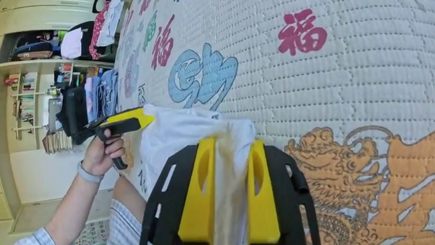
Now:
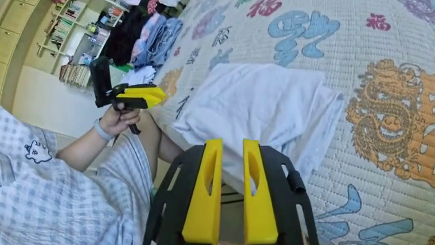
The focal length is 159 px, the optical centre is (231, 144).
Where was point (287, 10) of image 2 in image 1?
[179, 51]
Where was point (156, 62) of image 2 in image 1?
hidden
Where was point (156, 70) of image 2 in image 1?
hidden
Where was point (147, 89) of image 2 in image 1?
moved
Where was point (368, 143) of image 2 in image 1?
out of view
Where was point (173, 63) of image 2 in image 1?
hidden
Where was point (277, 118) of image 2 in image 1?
hidden
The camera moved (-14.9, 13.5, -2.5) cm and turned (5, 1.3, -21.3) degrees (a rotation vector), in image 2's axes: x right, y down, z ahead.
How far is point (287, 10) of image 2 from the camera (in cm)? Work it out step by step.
In image 1: (179, 51)
Lens distortion: too large to triangulate
Depth ≈ 25.4 cm
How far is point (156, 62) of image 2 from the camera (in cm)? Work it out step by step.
In image 1: hidden, so can't triangulate
Depth ≈ 60.2 cm
